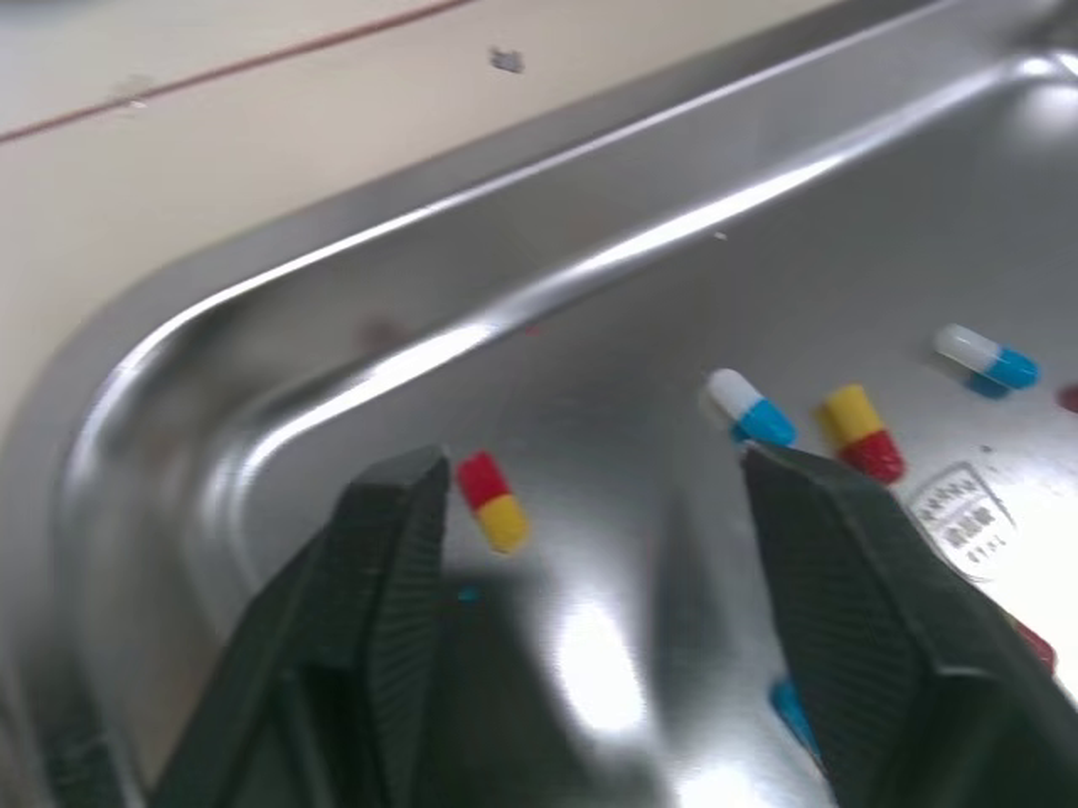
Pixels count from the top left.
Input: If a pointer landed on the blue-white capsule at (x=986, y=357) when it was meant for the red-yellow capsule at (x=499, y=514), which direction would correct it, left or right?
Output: left
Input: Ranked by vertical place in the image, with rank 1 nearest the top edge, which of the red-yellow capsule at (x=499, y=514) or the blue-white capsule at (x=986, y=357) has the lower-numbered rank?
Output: the blue-white capsule
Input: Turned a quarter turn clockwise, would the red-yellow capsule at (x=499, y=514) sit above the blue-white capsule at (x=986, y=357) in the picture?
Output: yes
